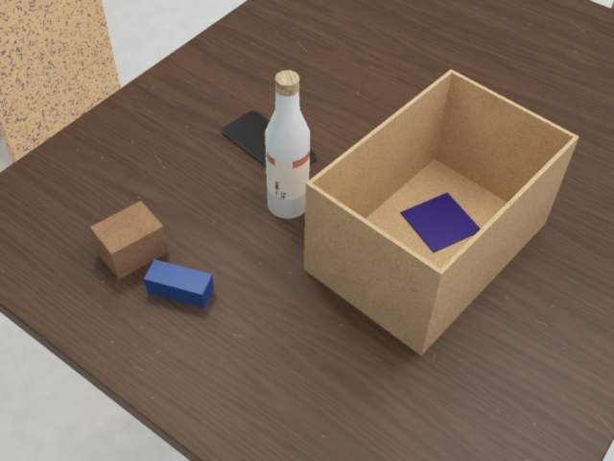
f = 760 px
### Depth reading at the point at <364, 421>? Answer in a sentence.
The z-distance from the camera to the point at <364, 421> is 898 millimeters.

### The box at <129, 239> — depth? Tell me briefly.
The depth at the box at <129, 239> is 998 millimeters.

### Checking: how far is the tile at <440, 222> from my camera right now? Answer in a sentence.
From where the picture was taken, the tile at <440, 222> is about 1094 millimeters away.

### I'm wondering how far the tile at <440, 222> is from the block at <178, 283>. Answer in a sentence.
Measured in 3D, the distance from the block at <178, 283> to the tile at <440, 222> is 383 millimeters.

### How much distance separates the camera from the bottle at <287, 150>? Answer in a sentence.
From the lens, the bottle at <287, 150> is about 997 millimeters away.

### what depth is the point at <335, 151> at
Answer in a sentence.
The range from the camera to the point at <335, 151> is 1193 millimeters.

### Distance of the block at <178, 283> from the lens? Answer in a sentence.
The photo places the block at <178, 283> at a depth of 984 millimeters.

